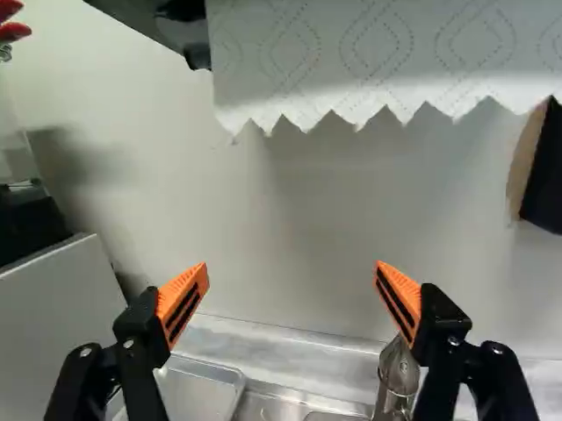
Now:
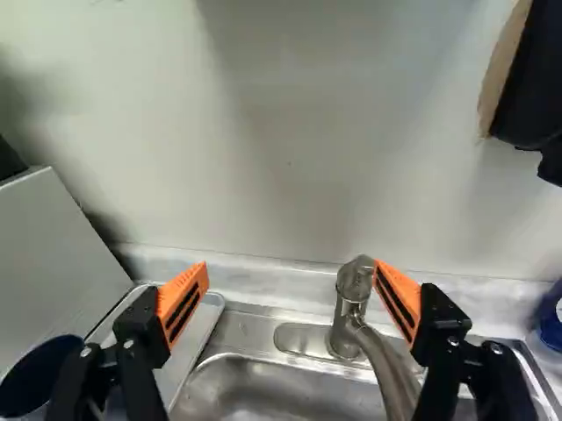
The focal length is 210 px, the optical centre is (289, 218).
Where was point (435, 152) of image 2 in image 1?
[469, 232]
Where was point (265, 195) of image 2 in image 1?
[297, 265]
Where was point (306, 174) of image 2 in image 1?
[339, 248]
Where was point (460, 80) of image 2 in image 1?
[486, 172]
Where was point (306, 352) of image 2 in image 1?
out of view
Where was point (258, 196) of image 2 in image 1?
[290, 266]
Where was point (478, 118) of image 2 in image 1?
[507, 202]
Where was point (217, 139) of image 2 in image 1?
[256, 213]
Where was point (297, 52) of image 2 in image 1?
[335, 148]
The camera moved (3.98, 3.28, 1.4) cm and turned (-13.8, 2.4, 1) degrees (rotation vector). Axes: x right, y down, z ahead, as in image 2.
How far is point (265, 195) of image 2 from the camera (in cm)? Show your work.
Same point in image 1: (297, 265)
Lens distortion: small
With the camera's turn undone = (297, 265) rotated by (13.8, -2.4, -1) degrees = (288, 214)
Disparity in x = 288 - 265 = 23 px
Pixels from centre = 288 - 289 = -1 px
Depth = (focal length * move right - pixels from centre * move ahead) / disparity = (210 * 3.98 - (-1) * 1.4) / 23 = (835.8 - (-1.4)) / 23 = 837.2 / 23 = 36.4 cm
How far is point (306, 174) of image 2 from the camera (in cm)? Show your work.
Same point in image 1: (339, 248)
Lens distortion: small
With the camera's turn undone = (339, 248) rotated by (13.8, -2.4, -1) degrees = (330, 196)
Disparity in x = 330 - 306 = 24 px
Pixels from centre = 330 - 289 = 41 px
Depth = (focal length * move right - pixels from centre * move ahead) / disparity = (210 * 3.98 - 41 * 1.4) / 24 = (835.8 - 57.4) / 24 = 778.4 / 24 = 32.4 cm
